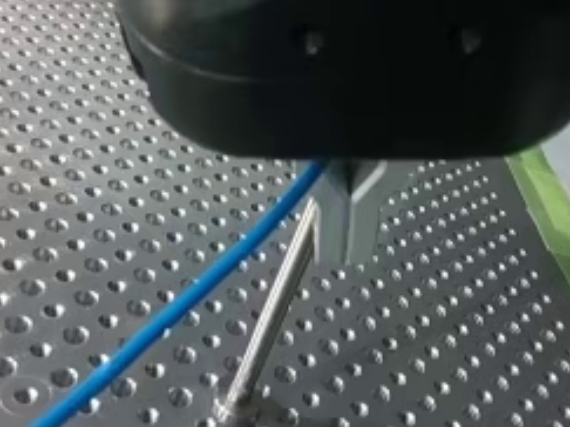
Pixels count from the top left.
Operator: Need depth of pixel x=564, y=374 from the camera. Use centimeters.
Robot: About 33.3 centimeters.
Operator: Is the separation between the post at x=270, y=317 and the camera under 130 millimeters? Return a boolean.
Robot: False
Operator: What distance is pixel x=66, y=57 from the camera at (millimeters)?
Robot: About 432 millimeters.
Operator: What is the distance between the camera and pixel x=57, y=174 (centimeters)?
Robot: About 33.5 centimeters.
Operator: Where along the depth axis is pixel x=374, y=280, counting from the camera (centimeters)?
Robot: About 34.7 centimeters.
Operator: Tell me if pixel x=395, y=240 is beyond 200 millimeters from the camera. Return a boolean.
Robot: True
